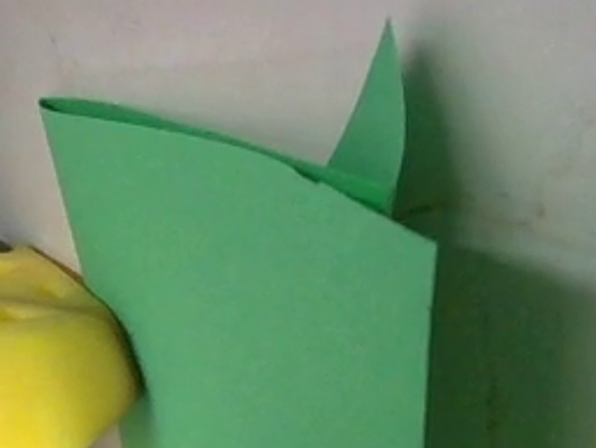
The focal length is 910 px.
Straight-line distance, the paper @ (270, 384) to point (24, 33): 75 mm.
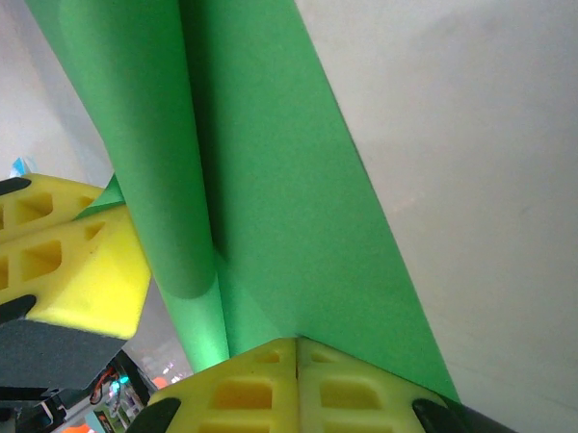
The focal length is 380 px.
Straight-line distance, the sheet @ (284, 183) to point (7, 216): 91 mm.
